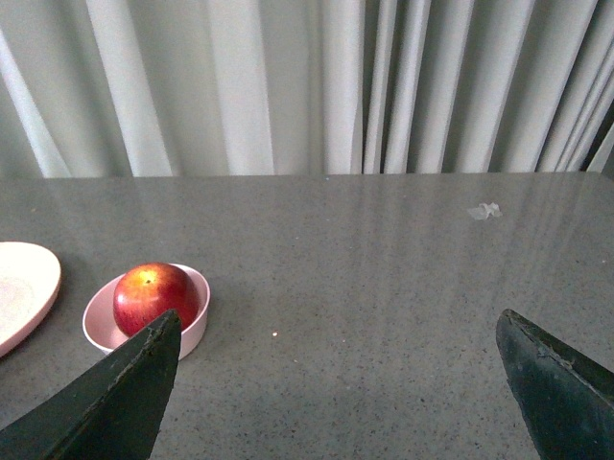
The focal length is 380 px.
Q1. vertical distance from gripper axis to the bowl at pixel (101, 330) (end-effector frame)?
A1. down by 19.6 cm

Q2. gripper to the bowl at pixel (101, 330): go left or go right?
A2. left

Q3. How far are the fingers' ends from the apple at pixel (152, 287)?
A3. 28.3 cm

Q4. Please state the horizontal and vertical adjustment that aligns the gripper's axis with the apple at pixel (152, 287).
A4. left by 14.8 cm; down by 14.3 cm

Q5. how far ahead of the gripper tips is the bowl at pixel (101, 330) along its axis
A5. 19.7 cm

